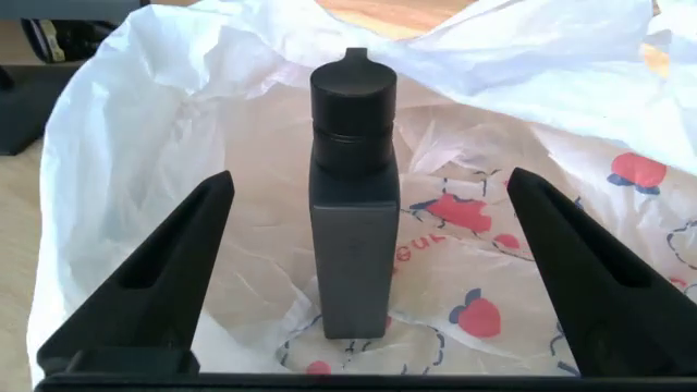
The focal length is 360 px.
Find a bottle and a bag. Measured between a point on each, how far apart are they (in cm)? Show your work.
Bottle: pixel (353, 241), depth ≈ 13.6 cm
Bag: pixel (162, 131), depth ≈ 14.8 cm
Gap in the image plane ≈ 9.1 cm
Depth gap = 14.8 - 13.6 = 1.2 cm
Distance = √(gap in the image plane² + depth gap²) = √(9.1² + 1.2²) = 9.2 cm
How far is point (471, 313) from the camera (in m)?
0.199
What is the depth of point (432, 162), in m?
0.287
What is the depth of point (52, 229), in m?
0.103
